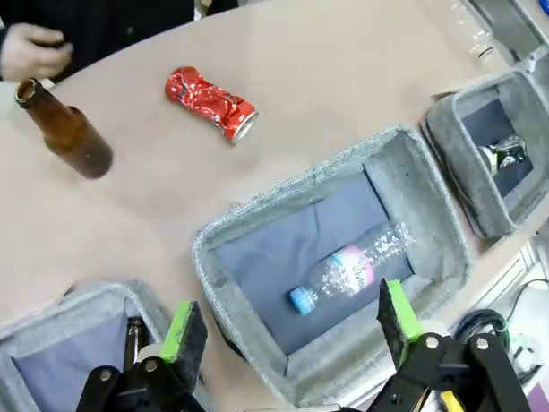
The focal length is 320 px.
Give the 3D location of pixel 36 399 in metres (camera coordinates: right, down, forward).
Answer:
(-0.327, 0.263, 0.301)

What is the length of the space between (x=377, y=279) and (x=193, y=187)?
0.269 meters

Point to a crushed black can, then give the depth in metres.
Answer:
(505, 153), 0.452 metres

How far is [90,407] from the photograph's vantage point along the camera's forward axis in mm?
75

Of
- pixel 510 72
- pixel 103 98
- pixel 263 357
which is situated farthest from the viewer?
pixel 510 72

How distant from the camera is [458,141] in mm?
410

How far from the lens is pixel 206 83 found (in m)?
0.394

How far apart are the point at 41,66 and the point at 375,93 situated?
19.62 inches

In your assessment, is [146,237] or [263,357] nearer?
[263,357]

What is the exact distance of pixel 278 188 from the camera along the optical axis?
11.65 inches

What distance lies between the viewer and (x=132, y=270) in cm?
36.9

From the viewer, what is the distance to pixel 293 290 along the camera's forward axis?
1.197ft

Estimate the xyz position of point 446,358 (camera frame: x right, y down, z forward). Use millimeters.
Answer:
(57, 50, 89)

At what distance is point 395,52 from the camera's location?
508mm

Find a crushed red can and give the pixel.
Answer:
(210, 103)

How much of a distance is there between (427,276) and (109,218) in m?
0.434

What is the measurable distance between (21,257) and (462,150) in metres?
0.633

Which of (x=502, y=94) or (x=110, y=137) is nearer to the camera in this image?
(x=110, y=137)

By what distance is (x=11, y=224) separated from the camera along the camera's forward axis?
1.135 ft
